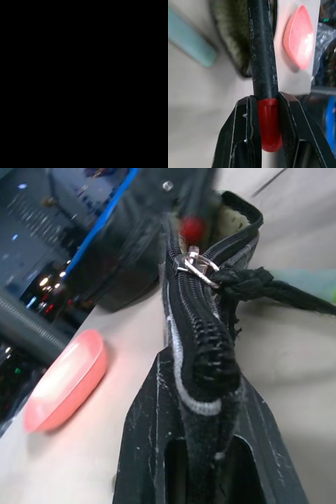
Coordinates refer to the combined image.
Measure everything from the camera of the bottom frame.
[request] How far are the pouch near (x=208, y=326) and the spot at (x=330, y=354) from each other? Report lengths in metres. Digits only.
[reply] 0.12
[request] How far is the pouch near (x=208, y=326) from me, looking through this camera? Report lengths in metres. Digits only.
[reply] 0.06
[request] How far from the camera would you say the spot at (x=109, y=467) is? Report lengths in metres. Digits only.
[reply] 0.23
